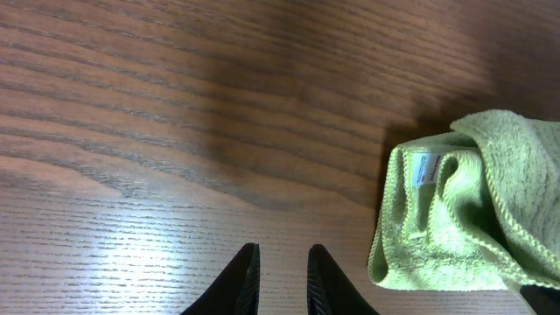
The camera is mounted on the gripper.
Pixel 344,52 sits 0.178 m from the camera.
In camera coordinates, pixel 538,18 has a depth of 0.212 m.
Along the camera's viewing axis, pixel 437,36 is 0.193 m out.
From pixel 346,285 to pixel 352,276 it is 0.145 m.
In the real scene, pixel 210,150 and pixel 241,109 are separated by 0.030 m, point to point.
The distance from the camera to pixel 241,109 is 0.166 m.
